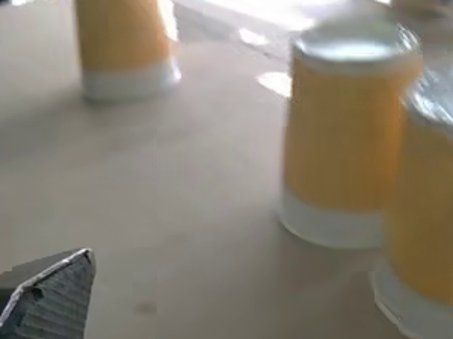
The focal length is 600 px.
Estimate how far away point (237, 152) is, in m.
0.340
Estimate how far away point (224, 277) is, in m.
0.248
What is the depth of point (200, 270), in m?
0.254
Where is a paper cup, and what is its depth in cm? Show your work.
Location: (127, 62)
Edge pixels: (77, 33), (163, 23)
Size in pixels = √((163 - 77)² + (33 - 23)²) = 87 px
Physical size ≈ 6.0 cm
Distance = focal length × physical size / size in pixels = 600 × 6.0 / 87 = 41.4 cm
